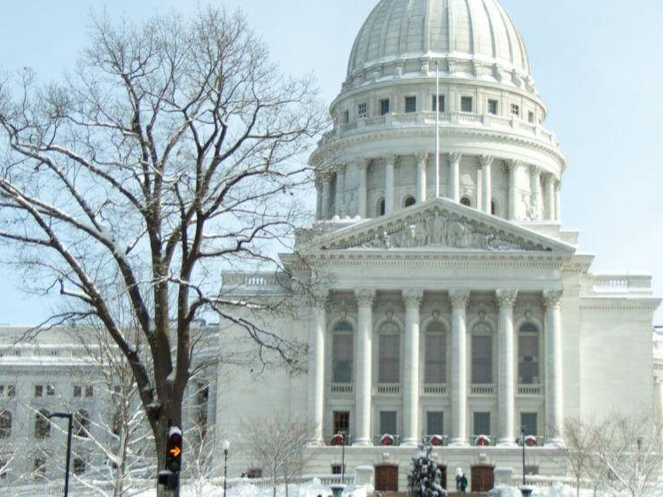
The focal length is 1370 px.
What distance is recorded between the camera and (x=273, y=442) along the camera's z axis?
69.2 meters

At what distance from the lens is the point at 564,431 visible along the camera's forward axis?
7735cm

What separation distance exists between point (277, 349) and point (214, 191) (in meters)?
4.24

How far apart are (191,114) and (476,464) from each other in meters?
42.9

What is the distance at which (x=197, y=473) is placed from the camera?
60182mm

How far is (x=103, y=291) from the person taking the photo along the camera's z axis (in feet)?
116

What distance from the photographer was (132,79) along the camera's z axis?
3308 centimetres

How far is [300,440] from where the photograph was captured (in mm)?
74403

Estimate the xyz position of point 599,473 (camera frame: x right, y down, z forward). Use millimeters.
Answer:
(11905, 9999, 60362)

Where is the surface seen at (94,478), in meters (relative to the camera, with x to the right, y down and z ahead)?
(-11.57, 11.30, 68.48)

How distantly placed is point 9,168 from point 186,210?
4254 millimetres

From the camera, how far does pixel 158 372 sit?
3355 centimetres

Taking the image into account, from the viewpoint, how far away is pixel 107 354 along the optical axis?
59051 mm

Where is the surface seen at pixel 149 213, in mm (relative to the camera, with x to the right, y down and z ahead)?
(-4352, -834, 33356)

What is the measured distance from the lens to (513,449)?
78317mm
